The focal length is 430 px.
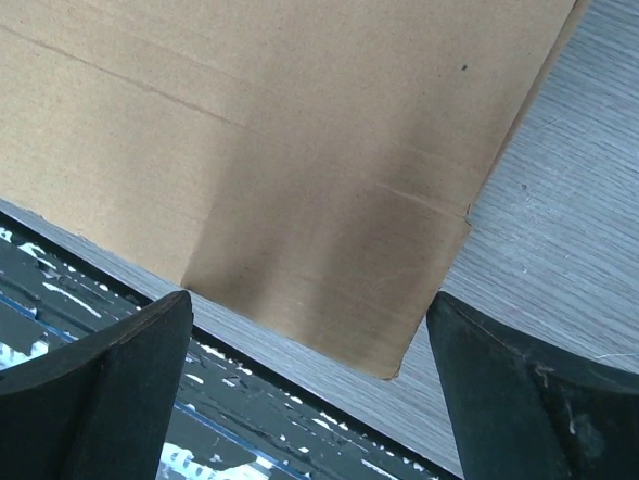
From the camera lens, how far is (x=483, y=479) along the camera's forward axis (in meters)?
0.10

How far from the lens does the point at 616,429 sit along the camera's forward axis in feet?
0.19

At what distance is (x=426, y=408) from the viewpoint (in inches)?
9.81

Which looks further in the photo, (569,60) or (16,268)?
(16,268)

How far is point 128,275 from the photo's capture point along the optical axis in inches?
10.78

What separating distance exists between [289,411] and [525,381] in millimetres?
224

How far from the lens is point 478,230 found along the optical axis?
0.21 m

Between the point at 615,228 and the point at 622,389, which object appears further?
the point at 615,228

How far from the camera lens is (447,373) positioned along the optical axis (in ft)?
0.42

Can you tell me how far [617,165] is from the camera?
181mm

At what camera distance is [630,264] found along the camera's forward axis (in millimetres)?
193

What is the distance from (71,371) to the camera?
7.8 centimetres

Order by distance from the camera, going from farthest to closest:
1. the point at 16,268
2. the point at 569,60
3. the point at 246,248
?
1. the point at 16,268
2. the point at 569,60
3. the point at 246,248

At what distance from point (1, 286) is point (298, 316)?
285 millimetres

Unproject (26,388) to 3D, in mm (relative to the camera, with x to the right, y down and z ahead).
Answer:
(-48, 24, 67)

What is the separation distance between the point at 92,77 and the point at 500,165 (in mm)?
166

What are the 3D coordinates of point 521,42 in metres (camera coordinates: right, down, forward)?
(0.051, -0.050, 0.109)

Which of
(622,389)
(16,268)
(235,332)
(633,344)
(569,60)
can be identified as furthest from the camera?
(16,268)

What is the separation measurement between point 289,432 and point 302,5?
257 mm

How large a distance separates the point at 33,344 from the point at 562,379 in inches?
14.33

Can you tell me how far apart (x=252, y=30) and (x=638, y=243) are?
185mm

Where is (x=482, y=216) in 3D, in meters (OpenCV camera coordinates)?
(0.077, -0.011, 0.203)

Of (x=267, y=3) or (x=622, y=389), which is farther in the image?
(x=267, y=3)
